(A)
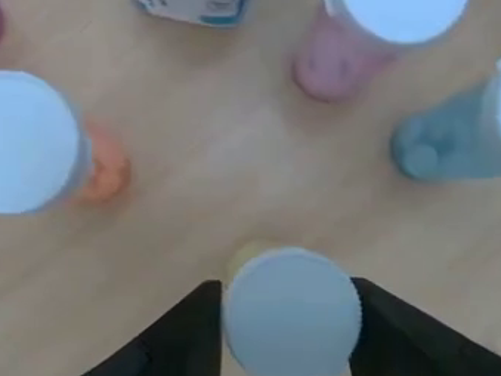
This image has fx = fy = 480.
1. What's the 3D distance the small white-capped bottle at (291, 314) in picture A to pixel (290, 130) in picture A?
The distance is about 7.7 cm.
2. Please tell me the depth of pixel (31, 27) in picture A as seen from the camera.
Pixel (31, 27) in picture A sits about 14.9 cm away.
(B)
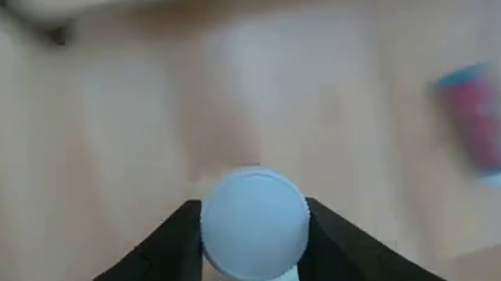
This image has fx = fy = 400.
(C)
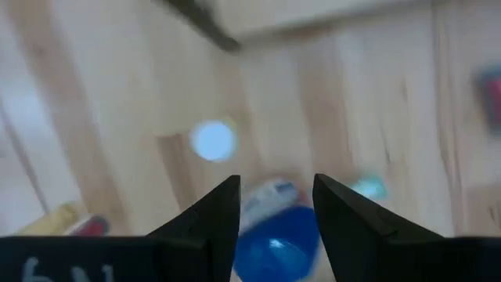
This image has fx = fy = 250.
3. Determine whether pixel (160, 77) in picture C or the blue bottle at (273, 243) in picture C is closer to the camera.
The closer one is the blue bottle at (273, 243) in picture C.
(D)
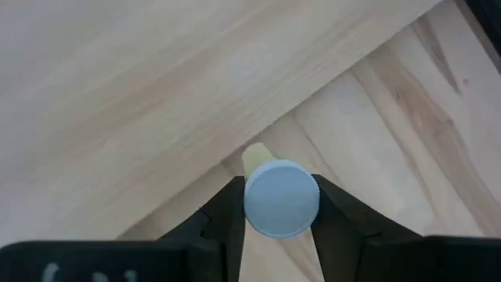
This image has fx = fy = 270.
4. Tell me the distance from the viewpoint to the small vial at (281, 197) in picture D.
9.1 cm.
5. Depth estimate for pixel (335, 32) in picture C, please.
That's 20.2 cm.
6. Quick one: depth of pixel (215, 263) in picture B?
8.8 cm from the camera.
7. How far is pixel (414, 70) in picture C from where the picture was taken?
The depth is 20.6 cm.
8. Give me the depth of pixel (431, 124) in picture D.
The depth is 22.8 cm.
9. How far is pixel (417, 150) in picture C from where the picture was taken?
Around 22.3 cm.
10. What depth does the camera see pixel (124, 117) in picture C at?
It's 22.6 cm away.
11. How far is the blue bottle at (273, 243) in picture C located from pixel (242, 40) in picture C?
15.4 cm or so.
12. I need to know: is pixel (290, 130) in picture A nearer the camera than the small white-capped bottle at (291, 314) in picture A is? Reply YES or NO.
NO
